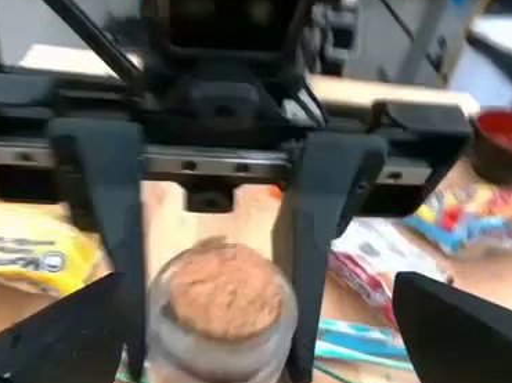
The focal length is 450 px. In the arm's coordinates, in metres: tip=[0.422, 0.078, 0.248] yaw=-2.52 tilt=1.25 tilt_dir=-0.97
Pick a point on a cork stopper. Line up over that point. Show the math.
Cork stopper: pixel (224, 281)
Where the gripper would land: (255, 310)
Error right in the image ≈ -0.008 m
Error up in the image ≈ 0.008 m
Image right, in the arm's axes = (cos(yaw), sin(yaw)) = (cos(-2.52), sin(-2.52)) = (-0.813, -0.582)
Image up, in the arm's axes = (-sin(yaw), cos(yaw)) = (0.582, -0.813)
Move = error right × image right + error up × image up = -0.008 × (-0.813, -0.582) + 0.008 × (0.582, -0.813) = (0.011, -0.002) m
New position = tip + move = (0.422, 0.078) + (0.011, -0.002) = (0.433, 0.076) m
Distance to move = √(0.011² + (-0.002)²) = 0.011 m
Lined up to begin with (within 0.02 m)? 0.011 < 0.02, so yes
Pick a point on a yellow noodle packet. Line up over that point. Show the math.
Yellow noodle packet: pixel (15, 246)
Where the gripper would land: (255, 310)
Error right in the image ≈ -0.160 m
Error up in the image ≈ 0.187 m
Image right, in the arm's axes = (cos(yaw), sin(yaw)) = (cos(-2.52), sin(-2.52)) = (-0.813, -0.582)
Image up, in the arm's axes = (-sin(yaw), cos(yaw)) = (0.582, -0.813)
Move = error right × image right + error up × image up = -0.160 × (-0.813, -0.582) + 0.187 × (0.582, -0.813) = (0.239, -0.059) m
New position = tip + move = (0.422, 0.078) + (0.239, -0.059) = (0.661, 0.019) m
Distance to move = √(0.239² + (-0.059)²) = 0.246 m
Lined up to begin with (within 0.02 m)? 0.246 ≥ 0.02, so no
